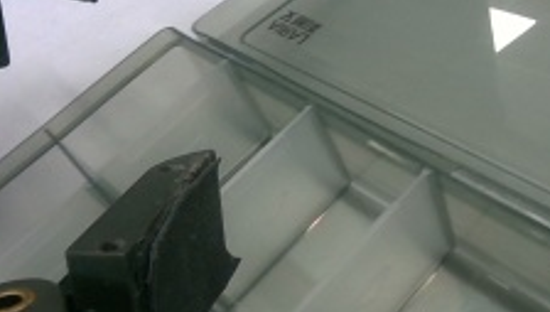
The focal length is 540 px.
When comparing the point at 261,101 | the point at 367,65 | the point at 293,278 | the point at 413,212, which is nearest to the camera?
the point at 413,212

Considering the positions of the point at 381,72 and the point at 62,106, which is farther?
the point at 62,106

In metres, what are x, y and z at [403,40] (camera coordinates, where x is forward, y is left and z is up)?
(0.236, -0.058, 0.051)

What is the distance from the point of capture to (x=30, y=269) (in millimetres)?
194

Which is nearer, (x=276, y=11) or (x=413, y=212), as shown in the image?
(x=413, y=212)

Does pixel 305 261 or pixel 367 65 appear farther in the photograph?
pixel 367 65

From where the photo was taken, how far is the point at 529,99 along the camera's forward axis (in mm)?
186

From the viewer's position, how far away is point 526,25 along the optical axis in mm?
210

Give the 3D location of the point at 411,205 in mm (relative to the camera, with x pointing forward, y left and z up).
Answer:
(137, -36, -13)

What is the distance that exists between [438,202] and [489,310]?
0.119ft

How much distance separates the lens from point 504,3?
0.736 feet

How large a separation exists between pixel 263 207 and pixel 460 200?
0.206 ft

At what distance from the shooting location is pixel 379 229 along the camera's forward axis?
0.435 ft

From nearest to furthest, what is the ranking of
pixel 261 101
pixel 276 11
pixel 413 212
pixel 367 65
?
pixel 413 212 → pixel 261 101 → pixel 367 65 → pixel 276 11

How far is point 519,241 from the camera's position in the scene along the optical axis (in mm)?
153

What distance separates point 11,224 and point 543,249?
199mm

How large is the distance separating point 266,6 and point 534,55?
15.0cm

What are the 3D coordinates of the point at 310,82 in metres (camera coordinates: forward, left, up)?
(0.244, -0.017, 0.033)

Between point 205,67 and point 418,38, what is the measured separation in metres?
0.094

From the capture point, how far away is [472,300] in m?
0.149

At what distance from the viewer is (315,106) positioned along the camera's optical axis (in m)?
0.169

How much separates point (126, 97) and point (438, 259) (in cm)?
14.6

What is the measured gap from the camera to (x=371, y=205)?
7.31 inches
